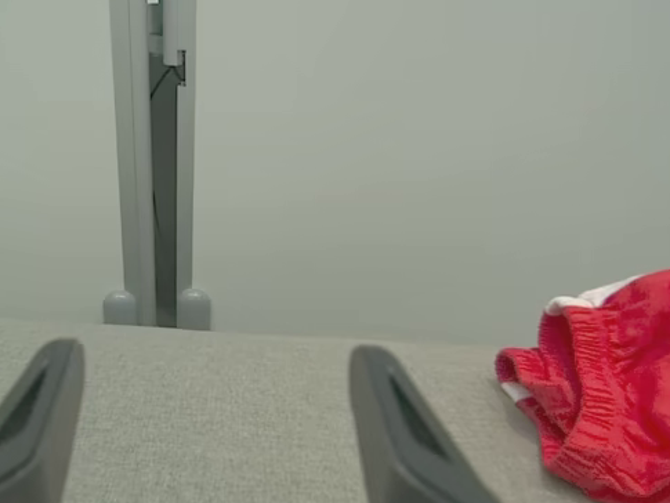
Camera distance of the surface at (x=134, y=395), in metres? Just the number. 0.340
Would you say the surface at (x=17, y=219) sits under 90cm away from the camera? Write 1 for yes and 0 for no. 1
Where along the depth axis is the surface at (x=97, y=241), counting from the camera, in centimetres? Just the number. 72.2
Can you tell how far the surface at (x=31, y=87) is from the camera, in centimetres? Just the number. 66.0
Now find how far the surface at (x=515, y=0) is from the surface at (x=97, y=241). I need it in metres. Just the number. 0.479
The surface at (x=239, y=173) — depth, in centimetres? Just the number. 72.8
